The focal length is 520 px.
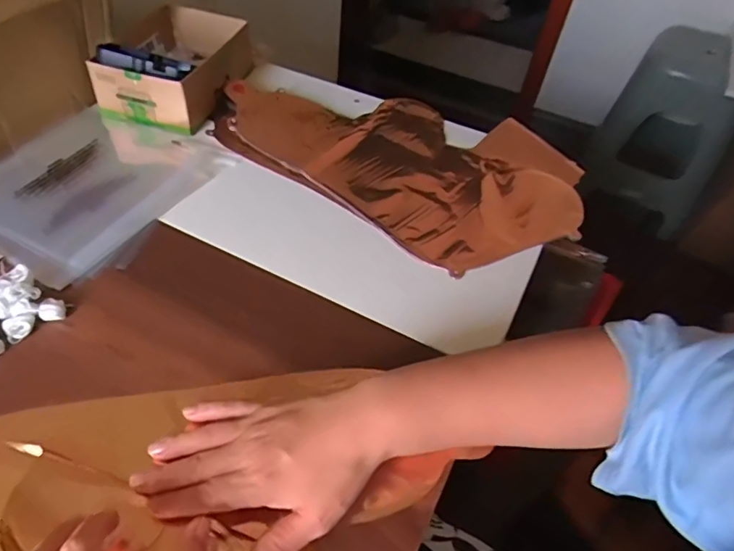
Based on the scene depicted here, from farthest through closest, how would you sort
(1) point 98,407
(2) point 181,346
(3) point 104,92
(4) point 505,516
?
(4) point 505,516 → (3) point 104,92 → (2) point 181,346 → (1) point 98,407

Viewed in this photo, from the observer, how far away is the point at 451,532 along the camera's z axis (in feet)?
1.65

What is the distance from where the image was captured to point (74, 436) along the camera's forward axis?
1.200 feet

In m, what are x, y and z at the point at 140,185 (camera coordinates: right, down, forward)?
(-0.246, -0.097, 0.548)

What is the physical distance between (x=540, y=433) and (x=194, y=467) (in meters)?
0.23

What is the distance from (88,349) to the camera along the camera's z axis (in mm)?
415

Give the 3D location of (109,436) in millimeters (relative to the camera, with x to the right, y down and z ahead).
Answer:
(-189, 118, 368)

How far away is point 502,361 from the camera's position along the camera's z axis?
0.35 metres

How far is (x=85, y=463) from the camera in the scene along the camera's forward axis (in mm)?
352

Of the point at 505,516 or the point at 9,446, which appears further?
the point at 505,516

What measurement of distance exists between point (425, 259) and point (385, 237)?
0.05 meters

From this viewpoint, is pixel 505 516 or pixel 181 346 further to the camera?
pixel 505 516

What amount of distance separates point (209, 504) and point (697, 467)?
0.28 m

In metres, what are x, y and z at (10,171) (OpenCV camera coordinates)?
(-0.394, -0.115, 0.547)

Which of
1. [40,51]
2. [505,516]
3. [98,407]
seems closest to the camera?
[98,407]

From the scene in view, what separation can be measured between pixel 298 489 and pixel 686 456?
0.727 ft

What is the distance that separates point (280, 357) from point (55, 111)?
0.44m

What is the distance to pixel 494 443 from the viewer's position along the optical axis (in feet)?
1.16

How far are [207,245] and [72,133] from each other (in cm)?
27.1

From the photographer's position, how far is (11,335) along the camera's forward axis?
410mm

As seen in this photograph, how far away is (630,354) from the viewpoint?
334 mm

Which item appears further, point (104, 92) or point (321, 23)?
point (321, 23)

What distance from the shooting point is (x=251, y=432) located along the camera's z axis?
1.116 feet
